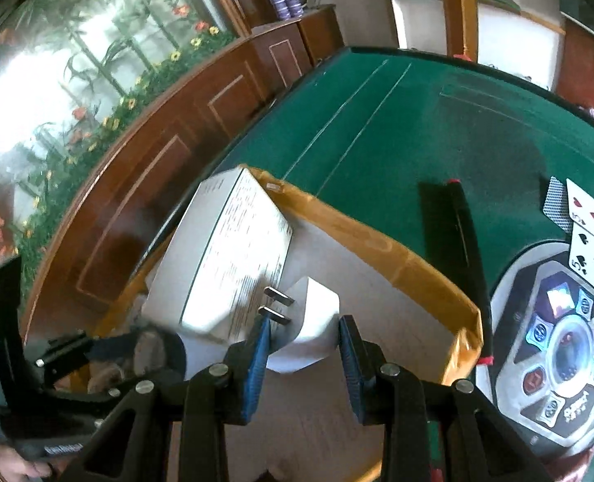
i need the depth for the surface at (202, 71)
Give it in inches.
Answer:
30.7 inches
Would you say the surface at (306, 212) sits under 4 inches away from the camera? True or false?
Answer:
false
Is the camera more than 6 inches away from the surface at (358, 46)? True or false?
Answer:
true
quick q: the surface at (342, 283) under 13 inches from the cam? True or false?
Answer:
true
Now find how far the surface at (202, 71) is from the surface at (383, 283). Give it in inches.
Answer:
40.8 inches
Please report the distance between the lens and the surface at (383, 283). Give it in inches.
Answer:
5.5 inches
Say how far the surface at (342, 283) is from the surface at (306, 212). Give it in inches.
Answer:
2.1 inches
Find the depth of the surface at (104, 144). Give it in inches.
Answer:
24.3 inches
